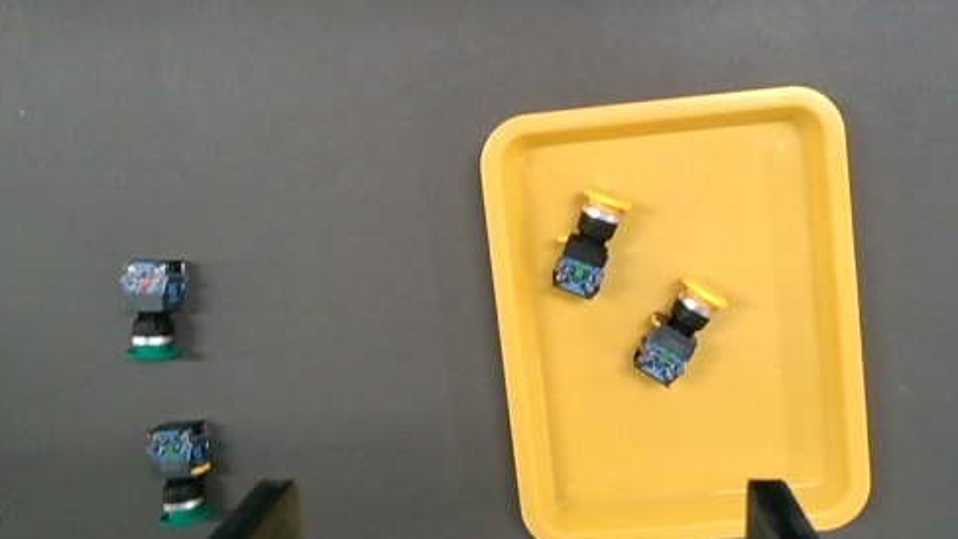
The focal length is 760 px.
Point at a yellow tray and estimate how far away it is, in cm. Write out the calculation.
Location: (734, 178)
Opposite edges: (501, 337), (855, 303)
Apparent size = sqrt((855 - 501)**2 + (337 - 303)**2) = 356 px
Physical size ~ 26.5 cm
Distance from the camera = focal length * physical size / apparent size = 760 * 26.5 / 356 = 56.6 cm
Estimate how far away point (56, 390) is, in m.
0.628
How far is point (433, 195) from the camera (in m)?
0.597
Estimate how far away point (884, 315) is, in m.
0.585
